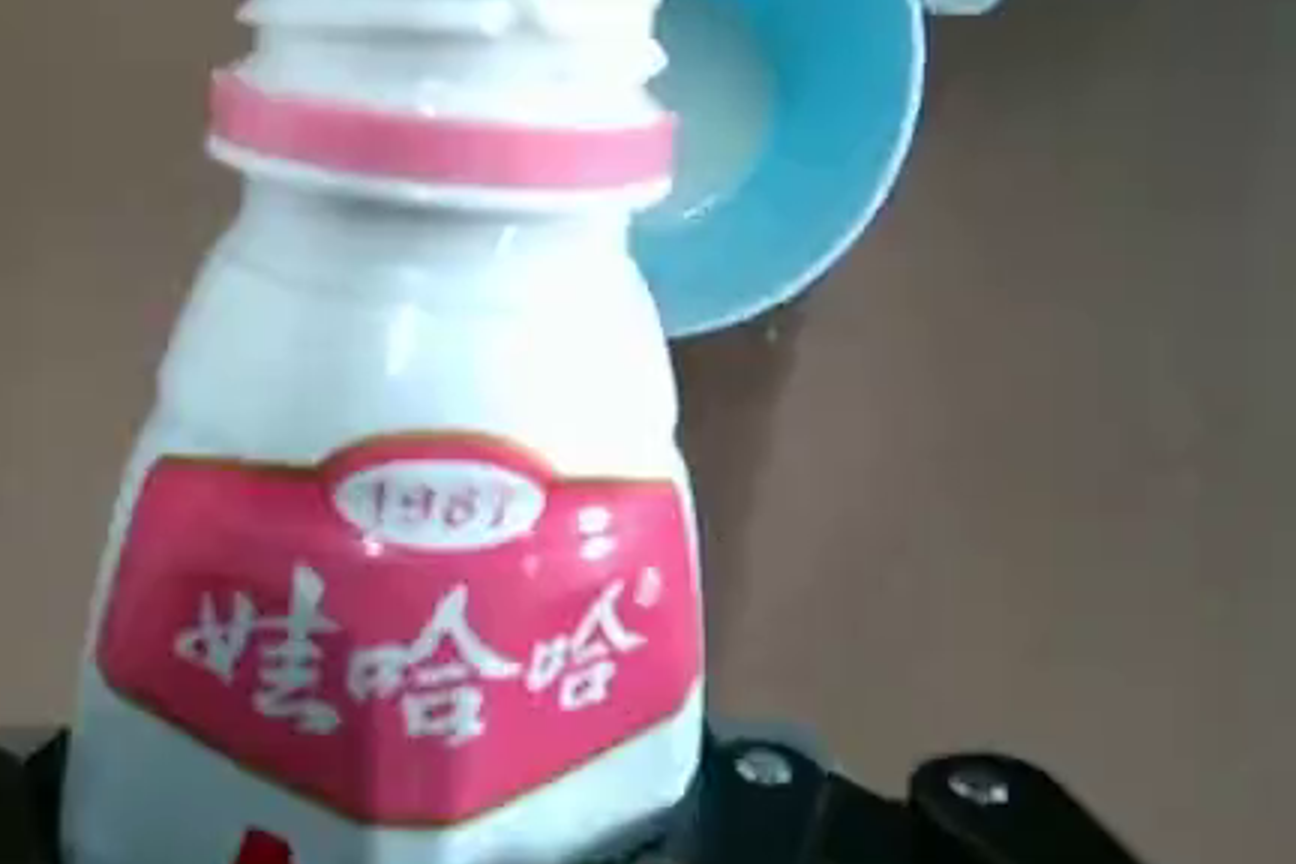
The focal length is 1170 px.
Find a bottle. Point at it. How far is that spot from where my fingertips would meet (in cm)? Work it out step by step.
Where the fingertips would meet: at (423, 649), depth ≈ 15.6 cm
Bottle: at (391, 673), depth ≈ 8.4 cm
Ahead = object depth − fingertip depth = 8.4 − 15.6 = -7.2 cm
Right of the fingertips ≈ 0.1 cm
Down from the fingertips ≈ -2.2 cm
Straight-line distance = √(ahead² + right² + down²) = √((-7.2)² + 0.1² + (-2.2)²) = 7.5 cm
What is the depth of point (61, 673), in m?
0.264
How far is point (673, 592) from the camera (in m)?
0.096
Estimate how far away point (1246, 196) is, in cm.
23.6
